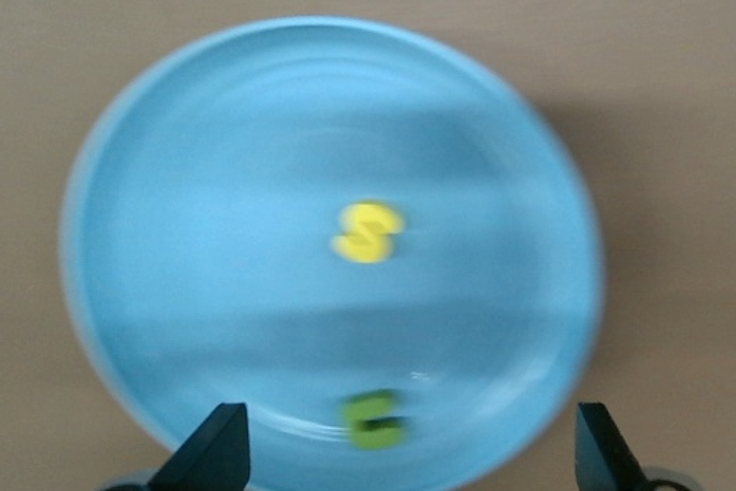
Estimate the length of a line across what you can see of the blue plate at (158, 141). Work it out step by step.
True span ≈ 19.9 cm
Edge pixels: (90, 134), (573, 384)
Apparent span = √((573 − 90)² + (384 − 134)²) = 544 px
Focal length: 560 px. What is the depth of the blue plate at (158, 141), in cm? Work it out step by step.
Distance from the camera = focal length × true span ÷ apparent span = 560 × 19.9 ÷ 544 = 20.5 cm
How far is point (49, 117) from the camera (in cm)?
21.6
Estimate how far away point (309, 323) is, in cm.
23.1
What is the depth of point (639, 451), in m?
0.26
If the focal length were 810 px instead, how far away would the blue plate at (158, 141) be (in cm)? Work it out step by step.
Distance from the camera = focal length × true span ÷ apparent span = 810 × 19.9 ÷ 544 = 29.6 cm
